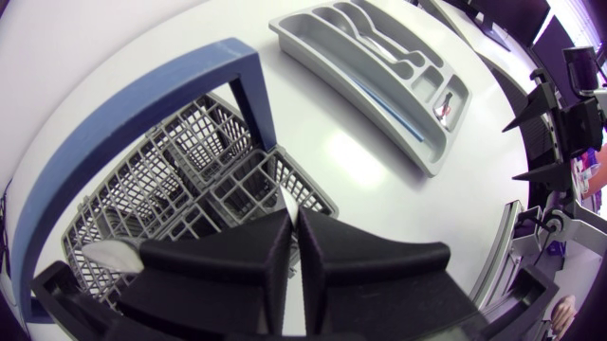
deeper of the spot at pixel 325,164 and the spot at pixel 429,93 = spot at pixel 429,93
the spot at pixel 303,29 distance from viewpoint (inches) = 14.5
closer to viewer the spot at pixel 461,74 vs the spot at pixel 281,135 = spot at pixel 281,135
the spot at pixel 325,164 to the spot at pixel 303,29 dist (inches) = 10.7
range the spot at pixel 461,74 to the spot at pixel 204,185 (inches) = 24.8
